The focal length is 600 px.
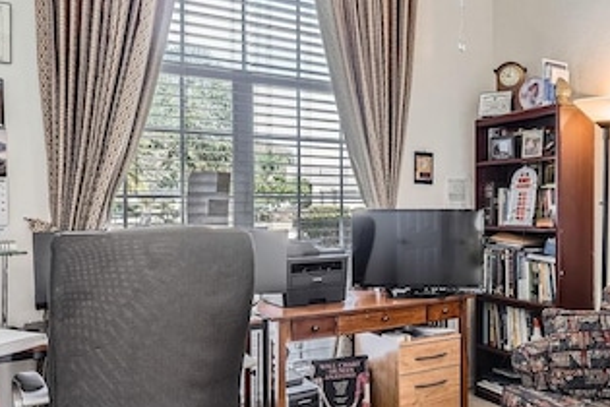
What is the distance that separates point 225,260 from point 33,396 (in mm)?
1028

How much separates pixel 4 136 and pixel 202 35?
115 centimetres

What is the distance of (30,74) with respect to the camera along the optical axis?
10.4ft

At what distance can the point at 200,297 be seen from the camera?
1912 millimetres

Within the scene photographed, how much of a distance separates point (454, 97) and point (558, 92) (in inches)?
33.5

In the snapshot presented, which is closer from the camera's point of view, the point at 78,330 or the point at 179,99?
the point at 78,330

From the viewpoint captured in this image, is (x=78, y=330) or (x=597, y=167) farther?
(x=597, y=167)

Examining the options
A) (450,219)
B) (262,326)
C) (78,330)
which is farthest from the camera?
(450,219)

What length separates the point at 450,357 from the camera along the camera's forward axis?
326 centimetres

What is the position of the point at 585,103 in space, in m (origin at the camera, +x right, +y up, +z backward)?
(1.55, 0.55, -3.12)

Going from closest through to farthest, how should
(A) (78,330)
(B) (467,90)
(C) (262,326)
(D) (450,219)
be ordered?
(A) (78,330), (C) (262,326), (D) (450,219), (B) (467,90)

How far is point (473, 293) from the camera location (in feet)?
11.3

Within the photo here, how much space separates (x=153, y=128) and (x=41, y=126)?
21.4 inches

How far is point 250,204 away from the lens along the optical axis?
374 cm

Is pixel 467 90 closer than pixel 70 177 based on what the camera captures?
No

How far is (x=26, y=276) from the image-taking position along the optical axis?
314 centimetres

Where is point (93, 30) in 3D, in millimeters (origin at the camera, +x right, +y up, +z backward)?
(-992, 841, -3179)

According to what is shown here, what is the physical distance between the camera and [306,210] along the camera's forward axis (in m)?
3.88

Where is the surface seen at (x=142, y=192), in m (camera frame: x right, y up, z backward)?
(-0.85, 0.06, -3.48)

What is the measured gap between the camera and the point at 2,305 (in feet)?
10.1

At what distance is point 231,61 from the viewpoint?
3.70m

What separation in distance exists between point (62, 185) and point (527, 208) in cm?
260

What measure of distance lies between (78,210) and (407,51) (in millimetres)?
2177
